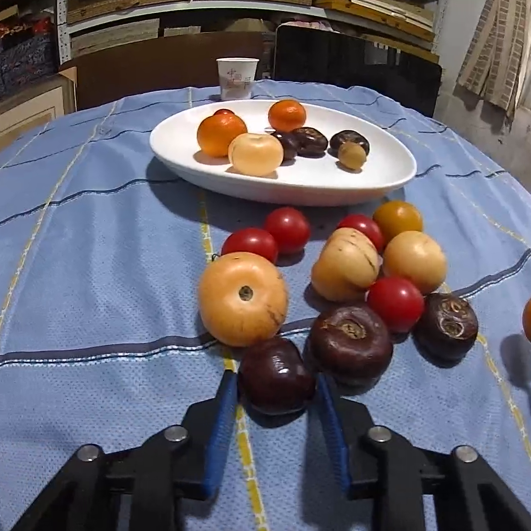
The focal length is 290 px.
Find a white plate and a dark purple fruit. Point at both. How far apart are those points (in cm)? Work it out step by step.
White plate: pixel (303, 171), depth ~ 24.3 cm
Dark purple fruit: pixel (276, 383), depth ~ 11.2 cm
Offset in the image plane ~ 15.3 cm
Depth offset = 24.3 - 11.2 = 13.1 cm
Straight-line distance = sqrt(offset in the image plane**2 + depth offset**2) = sqrt(15.3**2 + 13.1**2) = 20.1 cm
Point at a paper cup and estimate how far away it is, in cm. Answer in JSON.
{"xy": [236, 70], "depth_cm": 36.9}
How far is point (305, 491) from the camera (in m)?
0.103
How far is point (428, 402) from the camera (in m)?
0.131
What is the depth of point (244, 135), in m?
0.204
